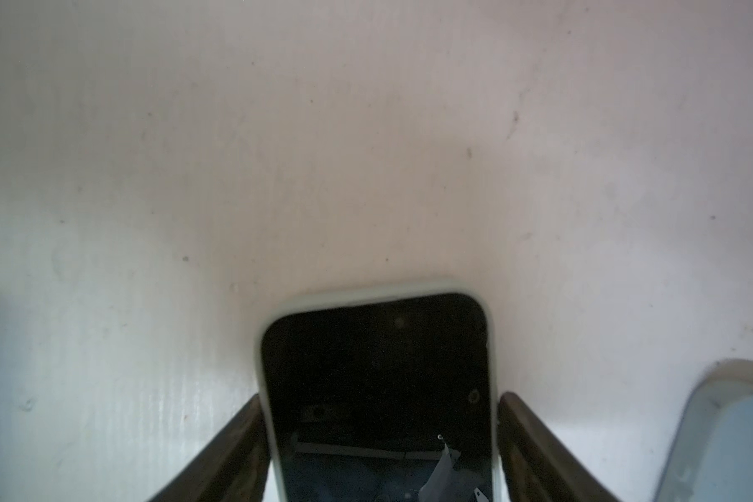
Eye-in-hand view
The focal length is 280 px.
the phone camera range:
0.09 metres
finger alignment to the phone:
left: 0.00 metres and up: 0.01 metres
